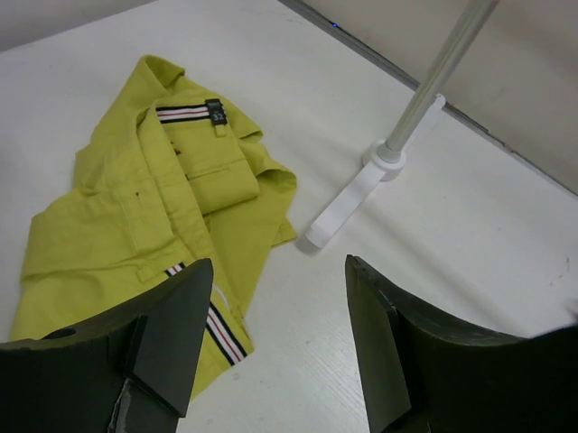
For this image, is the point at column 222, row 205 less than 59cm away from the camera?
yep
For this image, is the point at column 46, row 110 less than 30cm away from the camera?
nope
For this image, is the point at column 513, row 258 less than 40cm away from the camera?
nope
